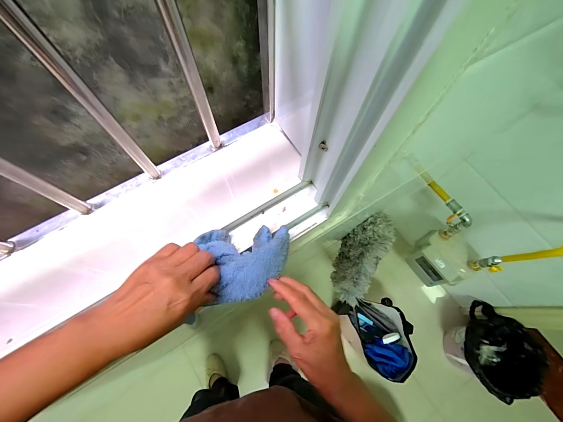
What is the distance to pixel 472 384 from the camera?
117.1 cm

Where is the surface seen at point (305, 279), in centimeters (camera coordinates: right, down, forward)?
(12.8, 36.1, 135.8)

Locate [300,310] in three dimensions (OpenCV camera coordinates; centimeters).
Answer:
(2.2, 11.2, 29.0)

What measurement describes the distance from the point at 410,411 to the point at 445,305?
511mm

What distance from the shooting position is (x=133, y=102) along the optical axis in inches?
34.51

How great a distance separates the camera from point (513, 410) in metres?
1.123

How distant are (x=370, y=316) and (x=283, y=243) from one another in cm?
92.3

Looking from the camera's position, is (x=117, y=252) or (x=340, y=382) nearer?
(x=340, y=382)

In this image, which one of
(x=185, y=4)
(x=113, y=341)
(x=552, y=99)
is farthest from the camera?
(x=185, y=4)

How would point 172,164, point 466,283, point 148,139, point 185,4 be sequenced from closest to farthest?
point 172,164, point 185,4, point 148,139, point 466,283

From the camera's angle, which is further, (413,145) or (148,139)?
(148,139)

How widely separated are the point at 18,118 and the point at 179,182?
2.372 feet

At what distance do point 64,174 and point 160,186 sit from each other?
83.7 cm

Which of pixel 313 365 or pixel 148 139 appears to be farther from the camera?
pixel 148 139

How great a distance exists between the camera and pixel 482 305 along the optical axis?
42.07 inches

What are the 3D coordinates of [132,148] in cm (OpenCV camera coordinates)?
(-19.5, -8.1, 33.6)

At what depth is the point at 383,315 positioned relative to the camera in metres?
1.072

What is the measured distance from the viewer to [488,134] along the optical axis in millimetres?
738

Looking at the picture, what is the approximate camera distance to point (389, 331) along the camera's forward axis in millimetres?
1011

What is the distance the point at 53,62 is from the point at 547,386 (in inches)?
72.29

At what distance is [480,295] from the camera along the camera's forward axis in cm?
110.1

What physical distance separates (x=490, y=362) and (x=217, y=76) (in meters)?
1.534

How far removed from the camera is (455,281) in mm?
879
